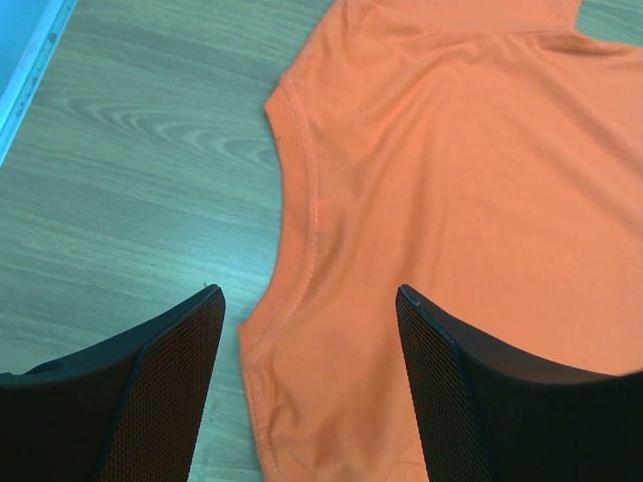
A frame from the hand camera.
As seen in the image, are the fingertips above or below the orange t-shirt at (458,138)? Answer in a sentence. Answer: In the image, the fingertips are below the orange t-shirt at (458,138).
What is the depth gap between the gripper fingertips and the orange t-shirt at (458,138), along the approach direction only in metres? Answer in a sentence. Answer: The approach depth from the fingertips to the orange t-shirt at (458,138) is about 0.195 m.
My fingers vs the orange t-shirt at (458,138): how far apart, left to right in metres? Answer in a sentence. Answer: Measured left/right from the fingertips, the orange t-shirt at (458,138) sits 0.119 m to the right.
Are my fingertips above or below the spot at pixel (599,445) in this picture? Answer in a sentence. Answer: The fingertips appear above the spot at pixel (599,445) in the picture.
